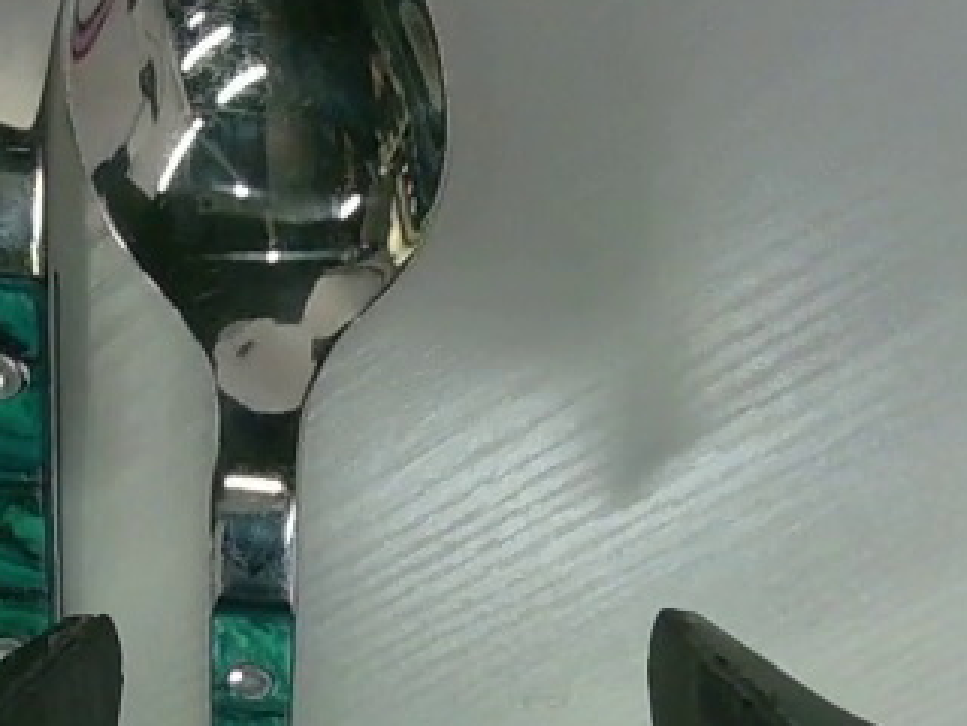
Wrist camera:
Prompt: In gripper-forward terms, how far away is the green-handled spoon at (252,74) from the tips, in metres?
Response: 0.023

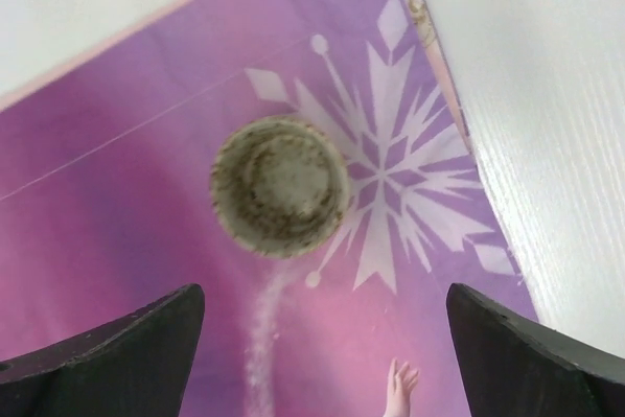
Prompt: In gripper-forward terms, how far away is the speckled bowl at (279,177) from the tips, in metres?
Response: 0.100

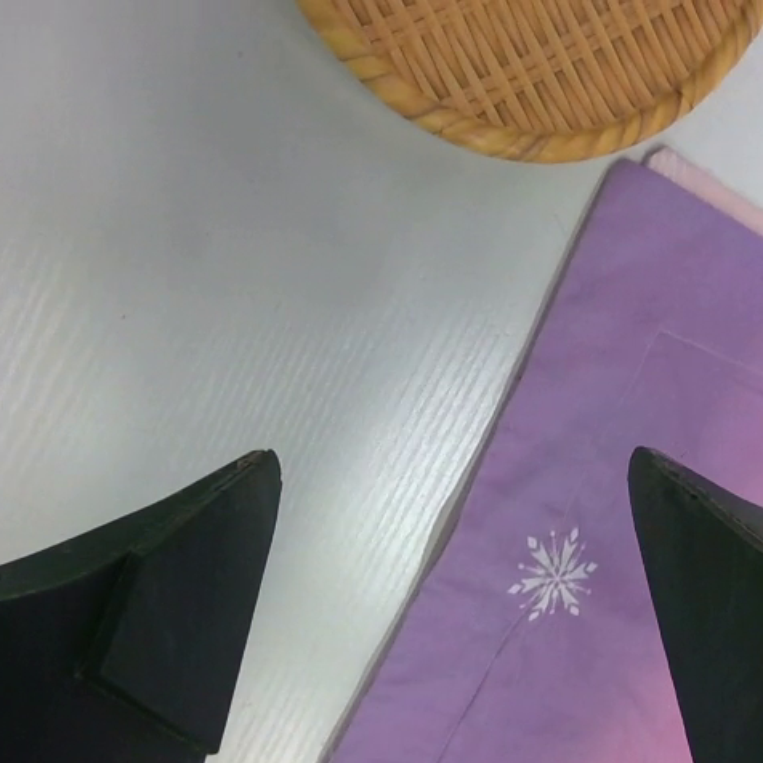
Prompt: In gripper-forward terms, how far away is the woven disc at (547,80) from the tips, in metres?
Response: 0.117

